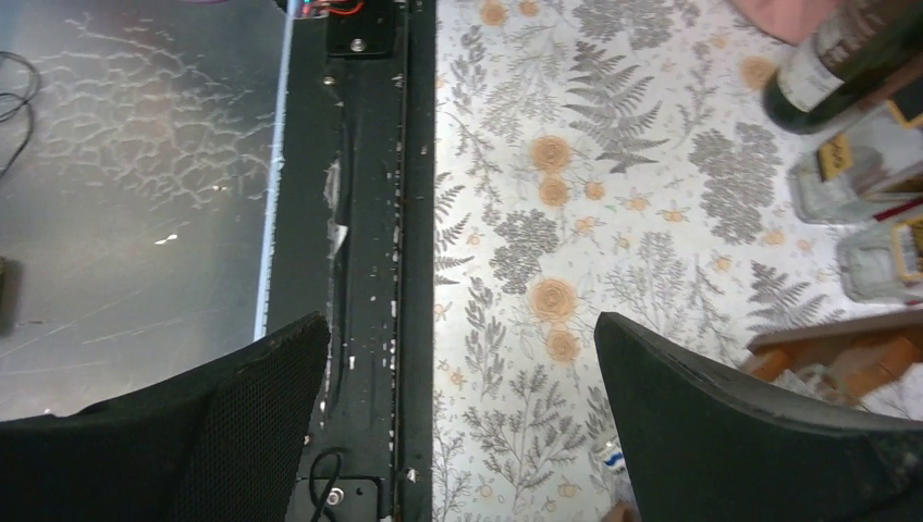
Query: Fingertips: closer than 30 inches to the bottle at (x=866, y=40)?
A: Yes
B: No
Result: A
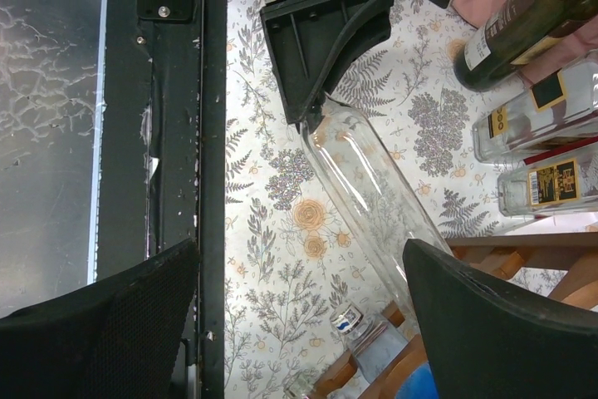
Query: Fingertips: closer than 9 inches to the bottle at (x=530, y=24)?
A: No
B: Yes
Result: A
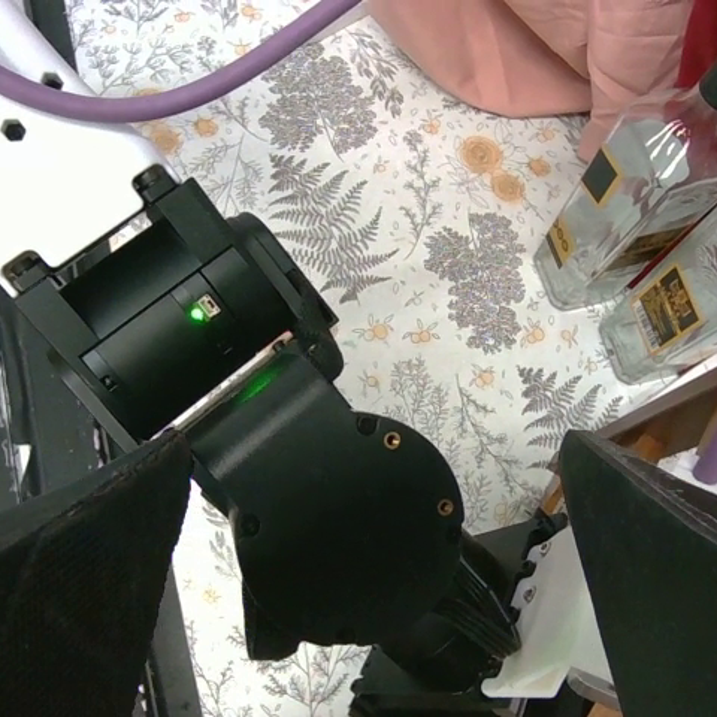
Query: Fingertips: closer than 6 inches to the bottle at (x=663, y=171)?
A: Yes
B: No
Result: B
